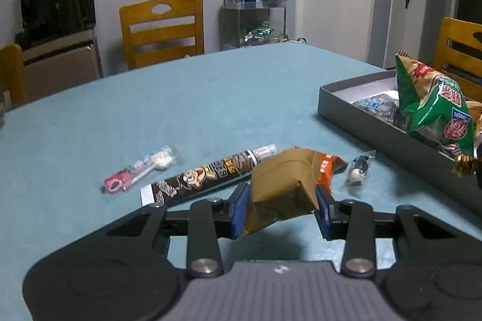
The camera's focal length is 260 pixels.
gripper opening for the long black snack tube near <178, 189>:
0.9 in.
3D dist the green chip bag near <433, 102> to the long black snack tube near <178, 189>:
9.5 in.
